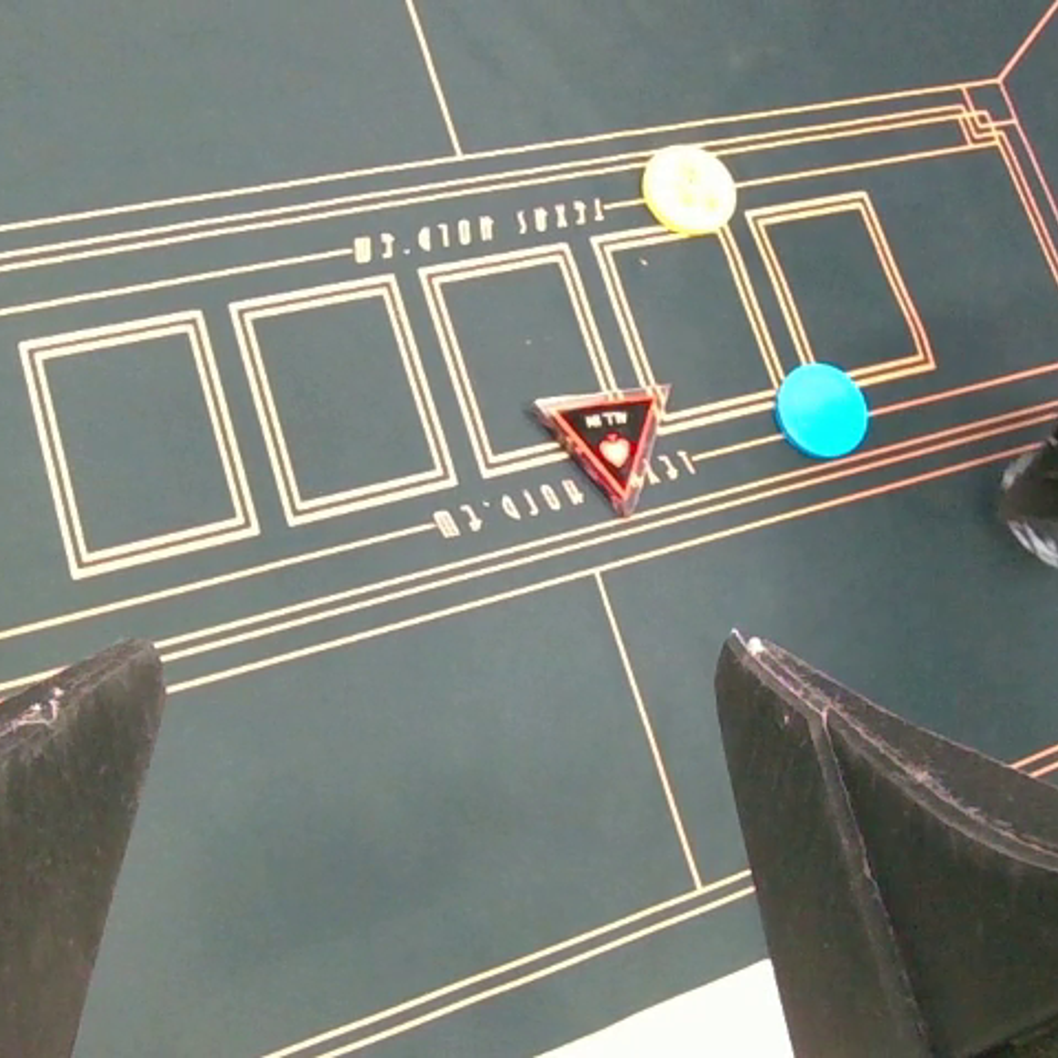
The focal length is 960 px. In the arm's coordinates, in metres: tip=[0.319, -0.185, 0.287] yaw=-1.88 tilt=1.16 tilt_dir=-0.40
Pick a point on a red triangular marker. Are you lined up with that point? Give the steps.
Red triangular marker: pixel (600, 424)
Where the gripper would land if it went straight down: (328, 753)
Offset right in the picture ≈ 0.121 m
Offset up in the picture ≈ 0.154 m
Picture right, in the arm's axes = (cos(yaw), sin(yaw)) = (cos(-1.88), sin(-1.88)) = (-0.304, -0.953)
Picture up, in the arm's axes = (-sin(yaw), cos(yaw)) = (0.953, -0.304)
Move = offset right * picture right + offset up * picture up = 0.121 * (-0.304, -0.953) + 0.154 * (0.953, -0.304) = (0.110, -0.162) m
Target = tip + move = (0.319, -0.185) + (0.110, -0.162) = (0.429, -0.347) m
Distance to move = sqrt(0.110^2 + (-0.162)^2) = 0.196 m
Lined up (within 0.02 m)? 0.196 >= 0.02, so no
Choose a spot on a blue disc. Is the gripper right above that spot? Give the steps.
Blue disc: pixel (821, 408)
Where the gripper would land if it went straight down: (328, 753)
Offset right in the picture ≈ 0.241 m
Offset up in the picture ≈ 0.173 m
Picture right, in the arm's axes = (cos(yaw), sin(yaw)) = (cos(-1.88), sin(-1.88)) = (-0.304, -0.953)
Picture up, in the arm's axes = (-sin(yaw), cos(yaw)) = (0.953, -0.304)
Move = offset right * picture right + offset up * picture up = 0.241 * (-0.304, -0.953) + 0.173 * (0.953, -0.304) = (0.092, -0.282) m
Target = tip + move = (0.319, -0.185) + (0.092, -0.282) = (0.411, -0.467) m
Distance to move = sqrt(0.092^2 + (-0.282)^2) = 0.297 m
Lined up (within 0.02 m)? 0.297 >= 0.02, so no
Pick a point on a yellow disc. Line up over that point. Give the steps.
Yellow disc: pixel (691, 197)
Where the gripper would land if it went straight down: (328, 753)
Offset right in the picture ≈ 0.174 m
Offset up in the picture ≈ 0.286 m
Picture right, in the arm's axes = (cos(yaw), sin(yaw)) = (cos(-1.88), sin(-1.88)) = (-0.304, -0.953)
Picture up, in the arm's axes = (-sin(yaw), cos(yaw)) = (0.953, -0.304)
Move = offset right * picture right + offset up * picture up = 0.174 * (-0.304, -0.953) + 0.286 * (0.953, -0.304) = (0.220, -0.253) m
Target = tip + move = (0.319, -0.185) + (0.220, -0.253) = (0.539, -0.438) m
Distance to move = sqrt(0.220^2 + (-0.253)^2) = 0.335 m
Lined up already (within 0.02 m)? 0.335 >= 0.02, so no
